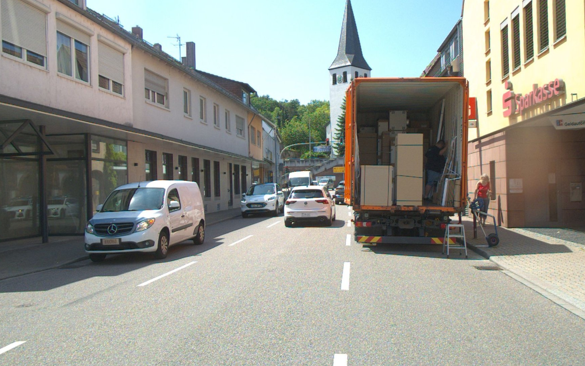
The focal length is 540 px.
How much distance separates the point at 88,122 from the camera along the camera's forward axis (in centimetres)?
1539

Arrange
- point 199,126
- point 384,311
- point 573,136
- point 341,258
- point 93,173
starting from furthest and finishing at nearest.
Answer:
1. point 199,126
2. point 93,173
3. point 573,136
4. point 341,258
5. point 384,311

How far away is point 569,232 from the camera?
14.8 metres

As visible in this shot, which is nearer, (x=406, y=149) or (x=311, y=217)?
(x=406, y=149)

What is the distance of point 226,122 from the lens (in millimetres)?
35355

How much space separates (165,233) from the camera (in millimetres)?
12743

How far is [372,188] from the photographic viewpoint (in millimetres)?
12739

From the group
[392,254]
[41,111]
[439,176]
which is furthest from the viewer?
[439,176]

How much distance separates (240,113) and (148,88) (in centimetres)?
1535

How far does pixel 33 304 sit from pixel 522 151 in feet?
47.7

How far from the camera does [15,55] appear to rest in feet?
47.3

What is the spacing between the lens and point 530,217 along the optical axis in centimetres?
1710

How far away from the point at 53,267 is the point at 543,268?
32.7 ft

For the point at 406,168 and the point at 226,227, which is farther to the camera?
the point at 226,227

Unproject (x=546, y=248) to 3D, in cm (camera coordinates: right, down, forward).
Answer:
(558, 138, 1190)

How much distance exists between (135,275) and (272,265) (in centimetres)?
255

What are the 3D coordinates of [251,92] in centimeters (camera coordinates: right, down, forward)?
(-328, -695, 4423)

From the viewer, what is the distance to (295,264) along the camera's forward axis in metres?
10.5

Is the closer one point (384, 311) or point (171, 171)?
point (384, 311)

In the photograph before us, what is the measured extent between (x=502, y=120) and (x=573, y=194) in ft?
9.99

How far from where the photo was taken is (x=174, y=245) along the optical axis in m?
13.7

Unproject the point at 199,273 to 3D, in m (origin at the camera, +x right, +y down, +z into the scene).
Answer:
(-1.69, 1.57, 9.98)

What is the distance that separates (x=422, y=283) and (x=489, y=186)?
1058cm
